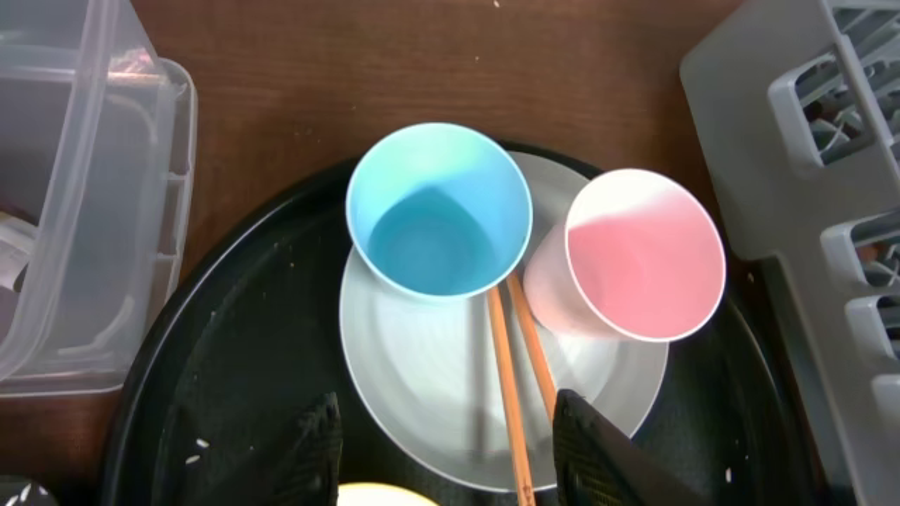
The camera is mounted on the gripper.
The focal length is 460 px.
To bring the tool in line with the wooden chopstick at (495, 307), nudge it right.
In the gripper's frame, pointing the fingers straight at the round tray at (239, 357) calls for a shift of 11.1 cm to the left and 8.3 cm down.
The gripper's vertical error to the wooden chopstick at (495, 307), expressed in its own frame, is 6.6 cm down.
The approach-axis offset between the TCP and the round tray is 12.1 cm.
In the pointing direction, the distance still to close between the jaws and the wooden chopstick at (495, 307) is 14.4 cm.
